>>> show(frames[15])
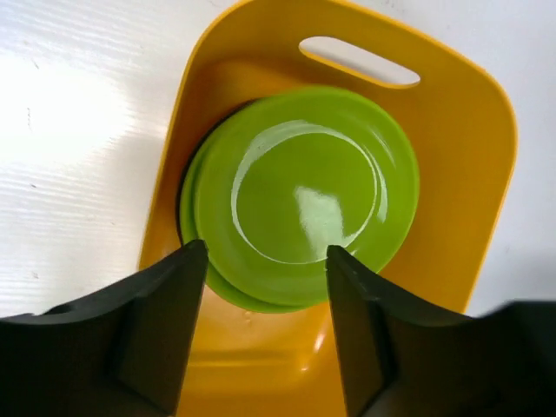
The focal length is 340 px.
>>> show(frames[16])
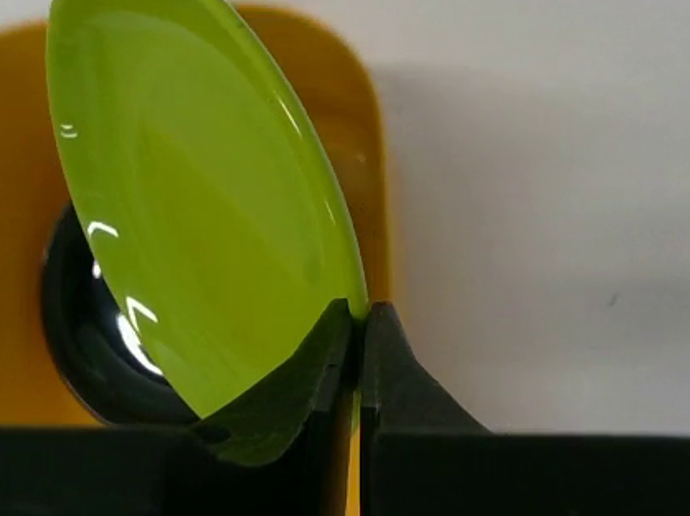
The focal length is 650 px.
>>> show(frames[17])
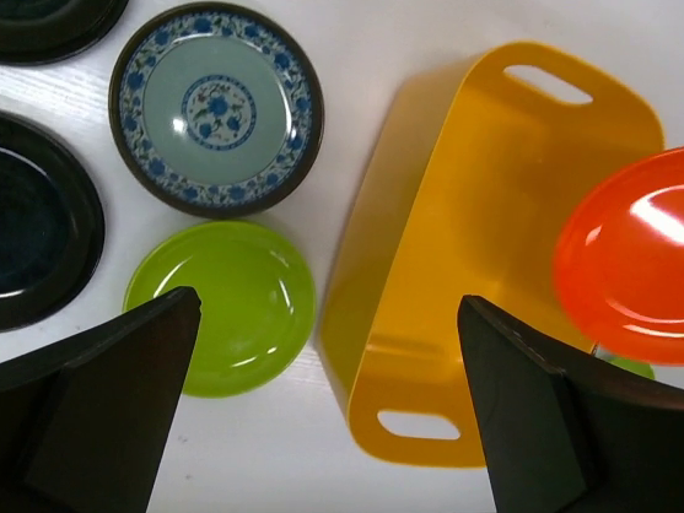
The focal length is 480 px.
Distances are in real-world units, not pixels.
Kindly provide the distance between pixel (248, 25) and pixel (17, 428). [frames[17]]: 32.7 cm
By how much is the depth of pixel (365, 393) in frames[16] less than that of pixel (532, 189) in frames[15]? 30.6 cm
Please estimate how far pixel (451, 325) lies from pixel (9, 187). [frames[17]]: 38.9 cm
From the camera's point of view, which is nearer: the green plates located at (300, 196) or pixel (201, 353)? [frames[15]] the green plates located at (300, 196)
